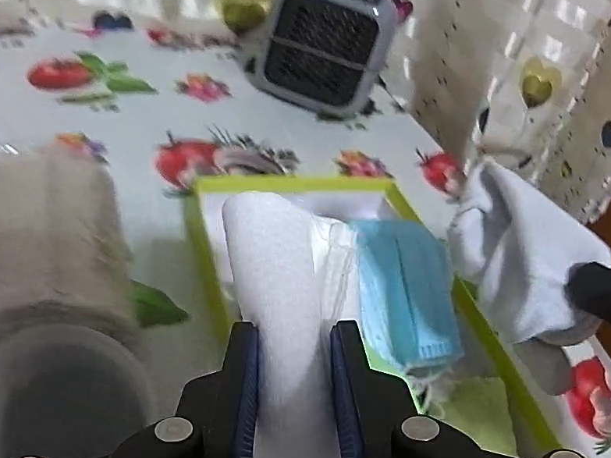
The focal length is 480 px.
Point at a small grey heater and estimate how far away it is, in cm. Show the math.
Pixel: (323, 40)
Opposite edges: (266, 18), (383, 65)
Apparent span = √((383 - 266)² + (65 - 18)²) = 126 px
Real span ≈ 11.8 cm
Depth = focal length × real span / apparent span = 480 × 11.8 / 126 = 45.0 cm
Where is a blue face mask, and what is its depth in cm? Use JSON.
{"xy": [410, 324], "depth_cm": 22.7}
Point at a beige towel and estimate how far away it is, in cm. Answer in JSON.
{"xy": [46, 247], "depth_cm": 18.6}
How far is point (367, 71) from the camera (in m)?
0.43
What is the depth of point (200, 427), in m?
0.08
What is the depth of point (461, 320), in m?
0.28
